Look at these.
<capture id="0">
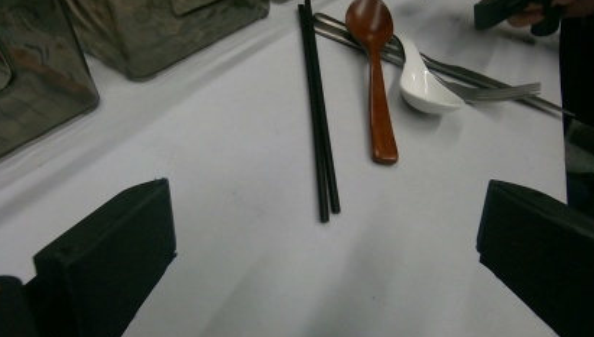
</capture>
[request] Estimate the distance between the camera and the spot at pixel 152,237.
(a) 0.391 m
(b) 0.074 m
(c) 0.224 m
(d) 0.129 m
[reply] b
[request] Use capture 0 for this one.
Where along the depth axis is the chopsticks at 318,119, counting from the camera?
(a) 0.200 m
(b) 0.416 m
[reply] a
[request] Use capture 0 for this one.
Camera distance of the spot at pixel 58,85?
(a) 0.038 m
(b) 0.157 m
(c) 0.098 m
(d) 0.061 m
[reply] b
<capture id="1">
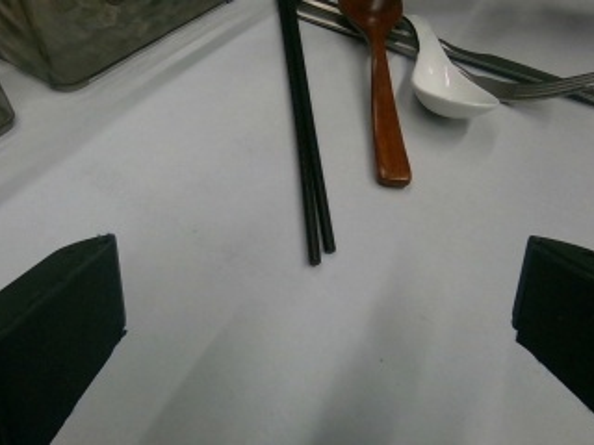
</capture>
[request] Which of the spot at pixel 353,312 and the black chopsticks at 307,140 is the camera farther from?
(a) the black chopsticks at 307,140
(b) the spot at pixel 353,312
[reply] a
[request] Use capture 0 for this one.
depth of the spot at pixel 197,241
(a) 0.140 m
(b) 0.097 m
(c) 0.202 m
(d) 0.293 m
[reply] a
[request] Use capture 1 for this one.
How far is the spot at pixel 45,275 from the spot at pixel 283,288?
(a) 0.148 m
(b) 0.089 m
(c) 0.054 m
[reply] b
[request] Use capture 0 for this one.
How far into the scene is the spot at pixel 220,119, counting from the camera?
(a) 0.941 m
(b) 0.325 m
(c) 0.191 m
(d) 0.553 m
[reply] c
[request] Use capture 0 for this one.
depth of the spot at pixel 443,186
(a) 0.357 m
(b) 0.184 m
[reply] b
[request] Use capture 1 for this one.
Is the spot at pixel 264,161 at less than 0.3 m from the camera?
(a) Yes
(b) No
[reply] a
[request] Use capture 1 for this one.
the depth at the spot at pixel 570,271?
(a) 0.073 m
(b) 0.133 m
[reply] a
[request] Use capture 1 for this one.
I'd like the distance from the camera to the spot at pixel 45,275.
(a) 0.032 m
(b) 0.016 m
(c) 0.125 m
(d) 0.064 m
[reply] d
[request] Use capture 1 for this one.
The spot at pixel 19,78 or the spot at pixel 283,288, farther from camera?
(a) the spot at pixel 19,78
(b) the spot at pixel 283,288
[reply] a
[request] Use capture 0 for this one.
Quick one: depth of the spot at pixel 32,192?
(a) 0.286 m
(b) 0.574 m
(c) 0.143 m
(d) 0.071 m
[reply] c
